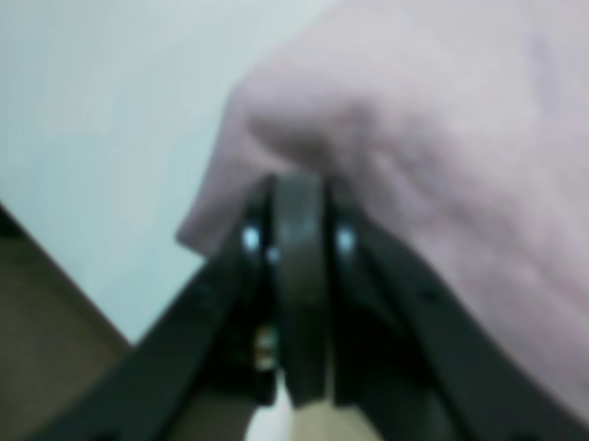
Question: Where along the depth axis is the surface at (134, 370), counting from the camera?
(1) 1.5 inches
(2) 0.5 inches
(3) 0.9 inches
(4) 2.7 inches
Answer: 4

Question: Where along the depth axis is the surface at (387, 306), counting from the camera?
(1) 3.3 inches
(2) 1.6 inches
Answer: 1

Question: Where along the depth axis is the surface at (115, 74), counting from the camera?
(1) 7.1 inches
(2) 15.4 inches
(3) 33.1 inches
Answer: 1

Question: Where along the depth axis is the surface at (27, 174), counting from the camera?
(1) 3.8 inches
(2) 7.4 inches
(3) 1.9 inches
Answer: 2

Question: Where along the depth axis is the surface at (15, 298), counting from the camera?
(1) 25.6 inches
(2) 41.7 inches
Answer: 2

